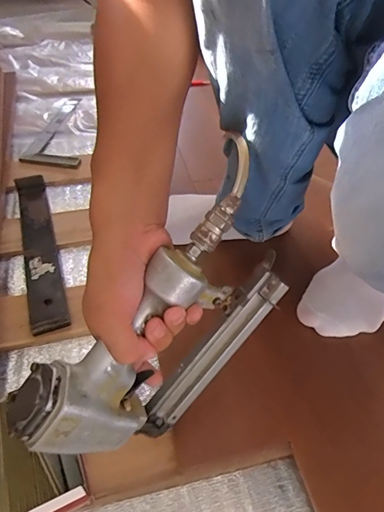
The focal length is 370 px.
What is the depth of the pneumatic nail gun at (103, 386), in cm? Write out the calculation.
Edges: (55, 452), (272, 255)
Real size ~ 27.8 cm
Apparent size = sqrt((272 - 55)**2 + (452 - 255)**2) = 293 px
Depth = focal length * real size / apparent size = 370 * 27.8 / 293 = 35.1 cm
